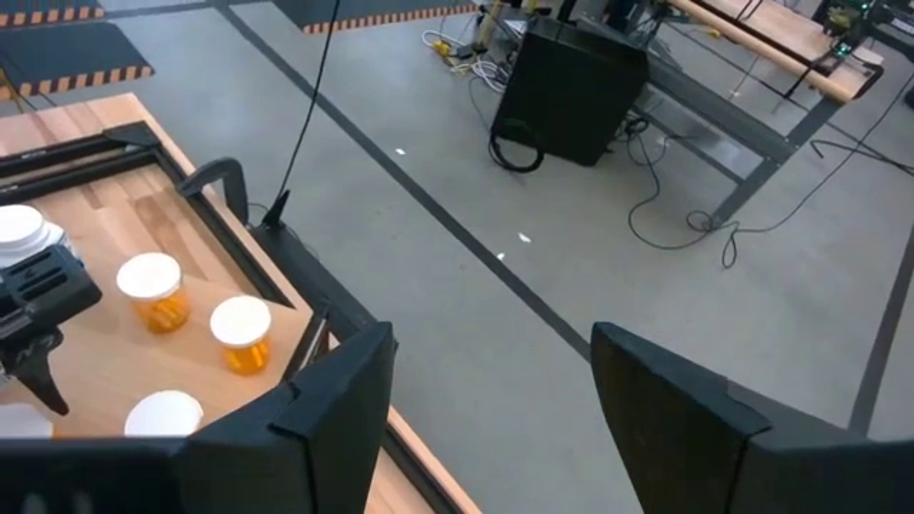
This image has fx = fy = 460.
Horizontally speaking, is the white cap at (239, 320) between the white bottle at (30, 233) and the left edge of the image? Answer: No
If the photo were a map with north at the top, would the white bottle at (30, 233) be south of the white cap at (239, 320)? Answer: No
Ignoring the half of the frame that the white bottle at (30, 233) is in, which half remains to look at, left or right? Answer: Right
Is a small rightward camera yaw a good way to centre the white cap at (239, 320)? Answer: No
